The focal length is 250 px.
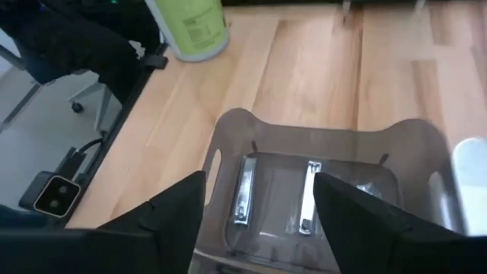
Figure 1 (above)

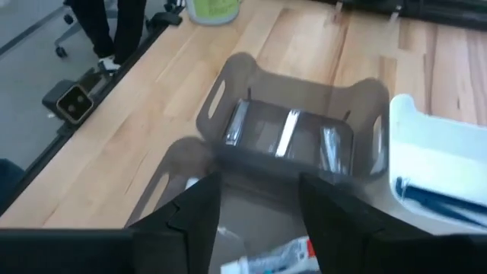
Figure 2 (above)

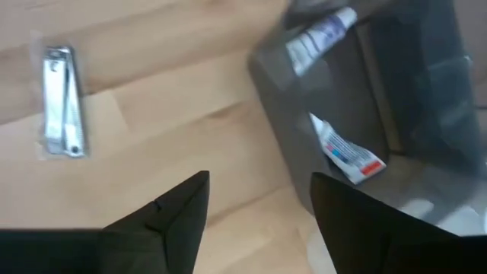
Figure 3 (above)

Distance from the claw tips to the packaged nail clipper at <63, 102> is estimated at six inches.
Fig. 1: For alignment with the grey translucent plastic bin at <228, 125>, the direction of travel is left.
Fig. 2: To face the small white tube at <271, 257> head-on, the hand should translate one inch right and six inches down.
